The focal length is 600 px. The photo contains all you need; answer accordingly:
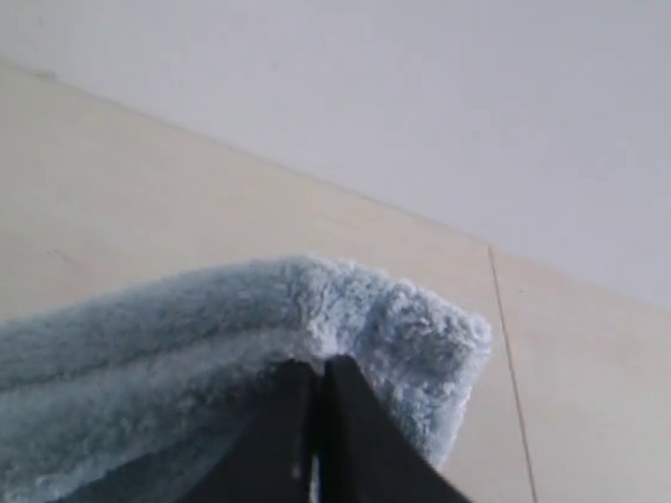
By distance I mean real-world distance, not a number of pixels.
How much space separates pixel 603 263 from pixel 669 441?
0.234 m

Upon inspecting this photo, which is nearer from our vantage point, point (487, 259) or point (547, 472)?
point (547, 472)

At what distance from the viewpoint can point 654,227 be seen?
0.731m

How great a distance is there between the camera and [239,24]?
61.1 cm

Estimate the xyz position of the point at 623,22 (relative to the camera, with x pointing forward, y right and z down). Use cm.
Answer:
(57.1, 27.1, -21.6)

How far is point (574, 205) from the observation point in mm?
720

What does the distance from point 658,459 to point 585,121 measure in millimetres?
349

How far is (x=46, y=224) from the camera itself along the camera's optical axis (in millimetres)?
516

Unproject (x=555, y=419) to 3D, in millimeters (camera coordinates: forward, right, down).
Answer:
(587, 211, 162)

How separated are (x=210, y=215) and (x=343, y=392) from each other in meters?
0.525

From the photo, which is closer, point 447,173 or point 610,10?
point 610,10

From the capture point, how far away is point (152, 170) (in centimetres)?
62.0

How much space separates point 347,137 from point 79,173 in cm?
28.9

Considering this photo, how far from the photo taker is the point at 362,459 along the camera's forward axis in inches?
3.15

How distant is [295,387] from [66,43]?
2.176 feet

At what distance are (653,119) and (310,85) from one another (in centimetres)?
36.3

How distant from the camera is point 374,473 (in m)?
0.077

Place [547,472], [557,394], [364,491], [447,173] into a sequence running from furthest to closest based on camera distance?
[447,173] → [557,394] → [547,472] → [364,491]

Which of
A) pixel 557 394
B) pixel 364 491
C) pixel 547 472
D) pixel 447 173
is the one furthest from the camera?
pixel 447 173

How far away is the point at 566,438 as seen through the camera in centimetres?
57.6

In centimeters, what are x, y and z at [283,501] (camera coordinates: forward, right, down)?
(7.0, -0.6, 2.9)

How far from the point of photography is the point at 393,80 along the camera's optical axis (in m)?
0.636

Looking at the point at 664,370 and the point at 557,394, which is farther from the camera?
the point at 664,370
